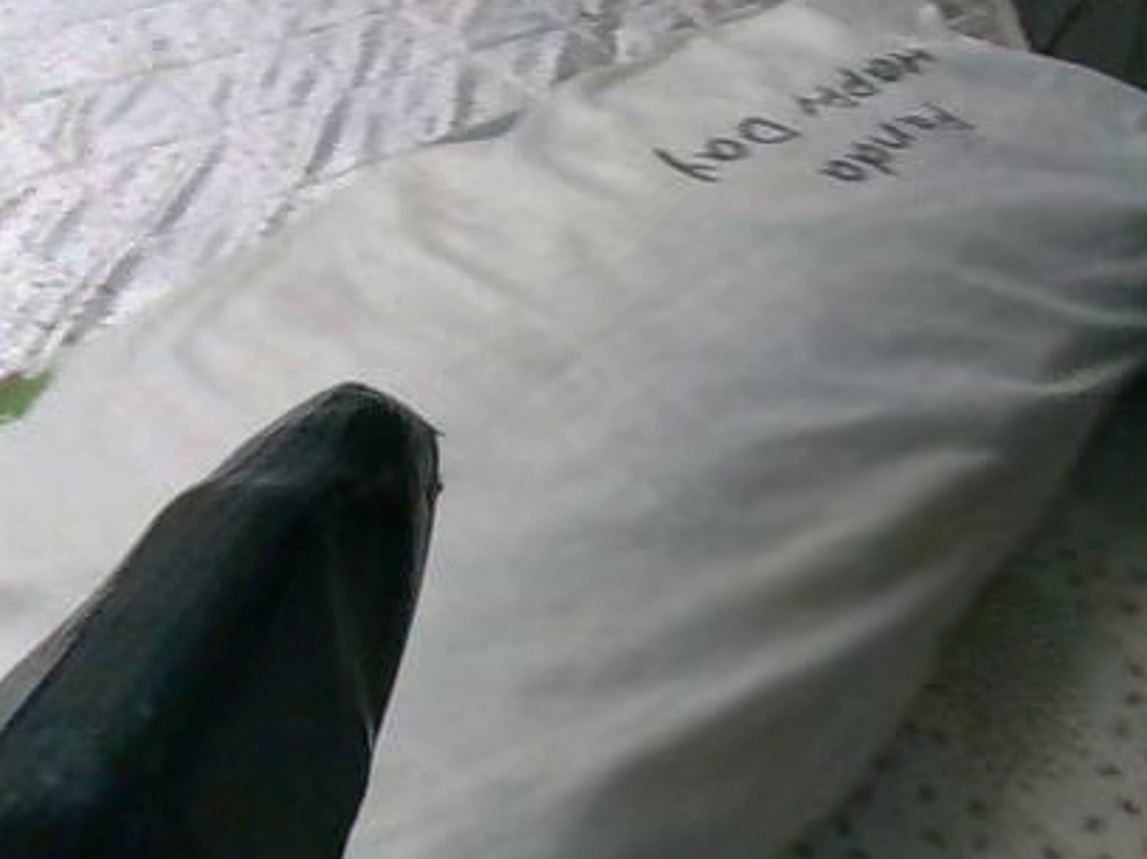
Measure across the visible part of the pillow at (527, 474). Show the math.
Physical span ≈ 29.5 cm
Edges: (240, 260), (883, 740)
Span in pixels = sqrt((883 - 240)^2 + (740 - 260)^2) = 802 px
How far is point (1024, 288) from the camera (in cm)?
45.6
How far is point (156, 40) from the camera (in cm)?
83.4
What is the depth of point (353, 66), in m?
0.826
